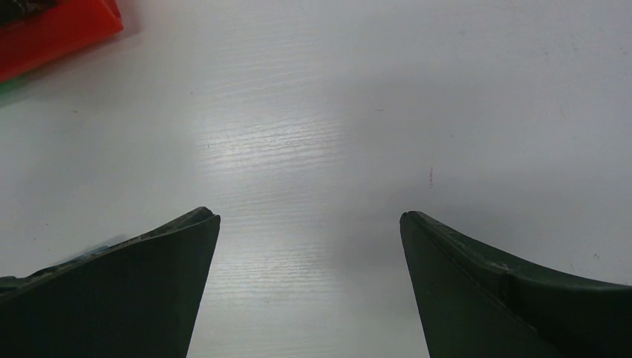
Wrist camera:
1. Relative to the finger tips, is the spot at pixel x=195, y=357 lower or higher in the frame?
lower
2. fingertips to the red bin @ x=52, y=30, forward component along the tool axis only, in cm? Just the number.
15.9
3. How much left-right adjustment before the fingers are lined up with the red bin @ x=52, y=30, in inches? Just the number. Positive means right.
-7.8
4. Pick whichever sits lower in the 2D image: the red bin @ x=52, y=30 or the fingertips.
the fingertips
